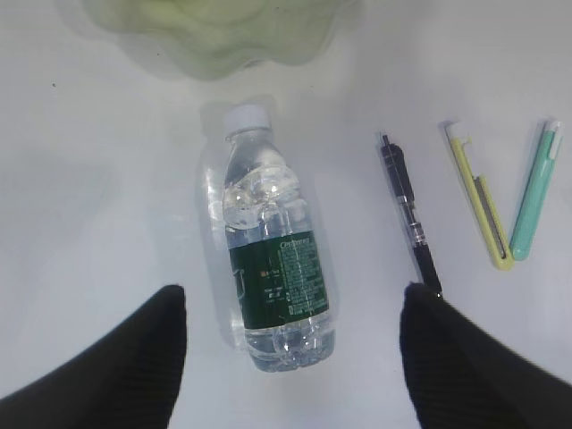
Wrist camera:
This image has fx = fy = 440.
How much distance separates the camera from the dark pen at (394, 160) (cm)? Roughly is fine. 35 centimeters.
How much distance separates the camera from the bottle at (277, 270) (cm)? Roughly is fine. 27 centimeters.
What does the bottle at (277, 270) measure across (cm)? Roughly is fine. 6 centimeters.
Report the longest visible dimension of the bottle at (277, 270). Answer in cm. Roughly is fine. 18 centimeters.
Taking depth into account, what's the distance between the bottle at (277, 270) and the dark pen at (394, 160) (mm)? 143 millimeters.
